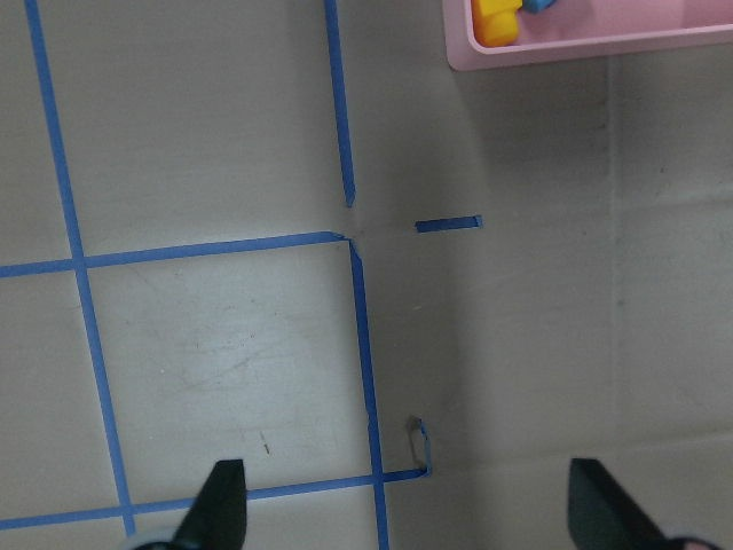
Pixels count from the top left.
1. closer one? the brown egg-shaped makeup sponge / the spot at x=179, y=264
Not in frame.
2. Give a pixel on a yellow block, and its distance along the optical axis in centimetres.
x=498, y=22, 39.5cm
